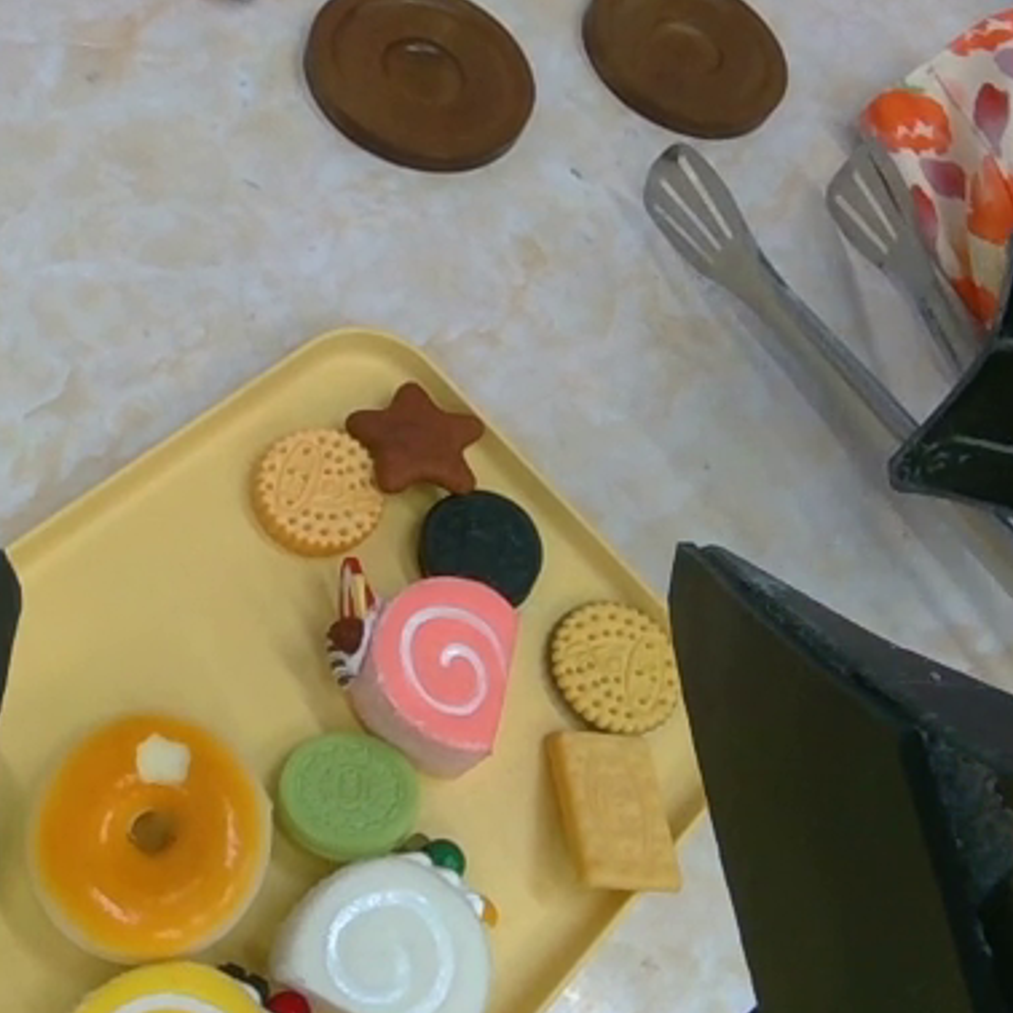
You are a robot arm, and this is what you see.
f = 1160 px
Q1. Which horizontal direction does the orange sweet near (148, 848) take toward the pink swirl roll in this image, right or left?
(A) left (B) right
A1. B

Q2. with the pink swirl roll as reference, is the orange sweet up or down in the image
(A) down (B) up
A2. A

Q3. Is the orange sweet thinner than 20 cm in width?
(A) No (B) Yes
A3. B

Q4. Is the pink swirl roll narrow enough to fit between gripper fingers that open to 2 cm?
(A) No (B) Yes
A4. A

